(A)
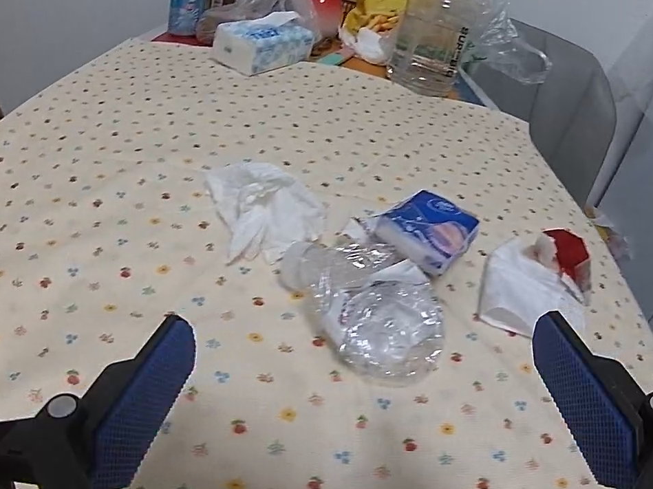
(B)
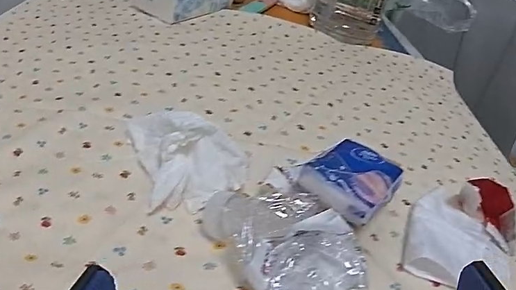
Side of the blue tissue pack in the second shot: right.
